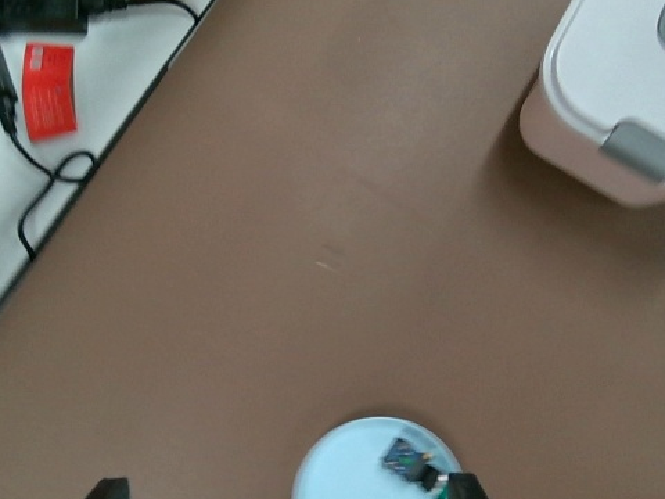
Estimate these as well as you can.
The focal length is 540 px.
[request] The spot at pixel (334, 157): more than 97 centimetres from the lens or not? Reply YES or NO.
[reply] NO
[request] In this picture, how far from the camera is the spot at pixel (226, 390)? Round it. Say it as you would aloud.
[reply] sixty centimetres
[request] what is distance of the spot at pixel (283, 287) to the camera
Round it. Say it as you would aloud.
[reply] sixty-two centimetres
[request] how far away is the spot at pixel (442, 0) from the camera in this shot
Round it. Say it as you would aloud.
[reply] sixty-seven centimetres
